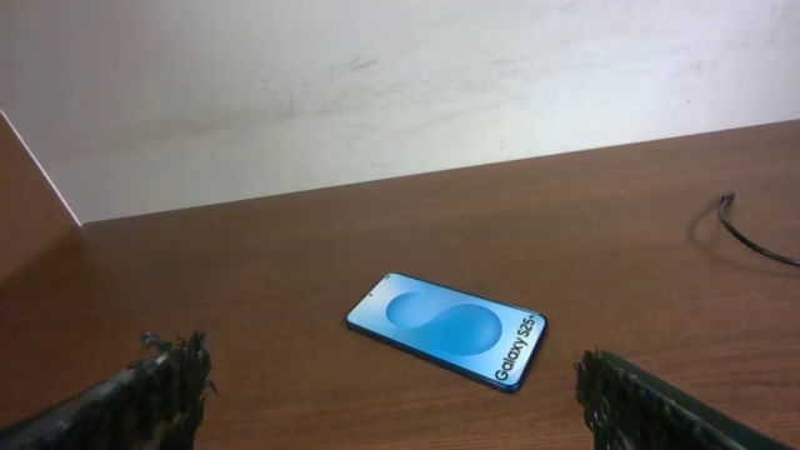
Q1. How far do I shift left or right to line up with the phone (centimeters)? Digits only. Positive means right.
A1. +6.0

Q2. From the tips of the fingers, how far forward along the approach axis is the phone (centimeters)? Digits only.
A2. 17.7

